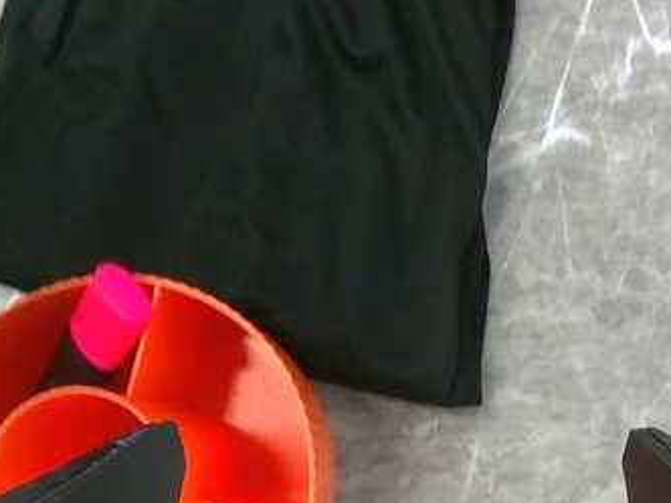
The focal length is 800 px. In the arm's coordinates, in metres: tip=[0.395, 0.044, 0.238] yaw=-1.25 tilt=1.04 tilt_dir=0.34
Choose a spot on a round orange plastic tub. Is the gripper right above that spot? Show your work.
Round orange plastic tub: pixel (205, 372)
Where the gripper would land: (434, 466)
Gap right in the image: about -0.101 m
Gap up in the image: about 0.040 m
Image right, in the arm's axes = (cos(yaw), sin(yaw)) = (cos(-1.25), sin(-1.25)) = (0.315, -0.949)
Image up, in the arm's axes = (-sin(yaw), cos(yaw)) = (0.949, 0.315)
Move = gap right * image right + gap up * image up = -0.101 * (0.315, -0.949) + 0.040 * (0.949, 0.315) = (0.006, 0.108) m
Target = tip + move = (0.395, 0.044) + (0.006, 0.108) = (0.401, 0.152) m
Distance to move = sqrt(0.006^2 + 0.108^2) = 0.108 m
Lined up (within 0.02 m)? 0.108 >= 0.02, so no
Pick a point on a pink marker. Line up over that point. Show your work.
Pink marker: pixel (116, 310)
Where the gripper would land: (434, 466)
Gap right in the image: about -0.105 m
Gap up in the image: about 0.051 m
Image right, in the arm's axes = (cos(yaw), sin(yaw)) = (cos(-1.25), sin(-1.25)) = (0.315, -0.949)
Image up, in the arm's axes = (-sin(yaw), cos(yaw)) = (0.949, 0.315)
Move = gap right * image right + gap up * image up = -0.105 * (0.315, -0.949) + 0.051 * (0.949, 0.315) = (0.015, 0.116) m
Target = tip + move = (0.395, 0.044) + (0.015, 0.116) = (0.410, 0.160) m
Distance to move = sqrt(0.015^2 + 0.116^2) = 0.117 m
Lined up to begin with (within 0.02 m)? 0.117 >= 0.02, so no
